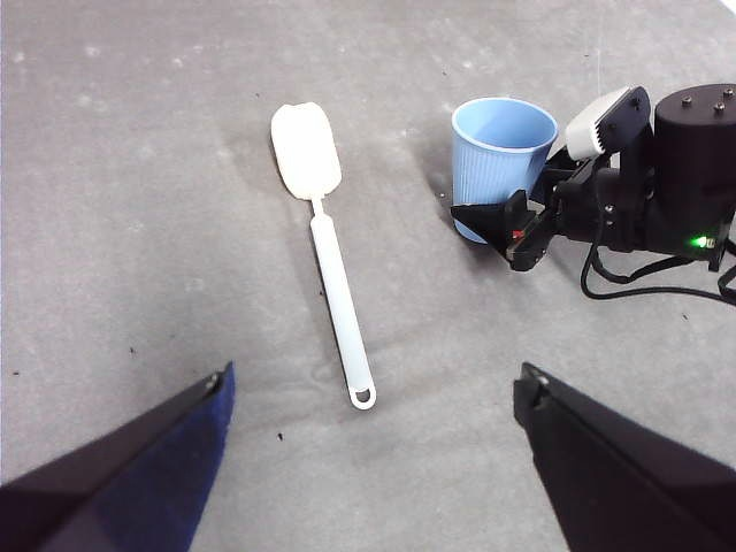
The approach-axis offset between the TCP and the brush handle located at x=359, y=378 is 0.224 m.
The approach-axis offset between the TCP and the cup located at x=504, y=137 is 0.354 m.
With the gripper as reference, the cup located at x=504, y=137 sits to the right.
From the hand camera's perspective, the cup located at x=504, y=137 is offset from the gripper centerline by 0.026 m up.
The side offset from the fingertips to the brush handle located at x=359, y=378 works out to 0.013 m left.
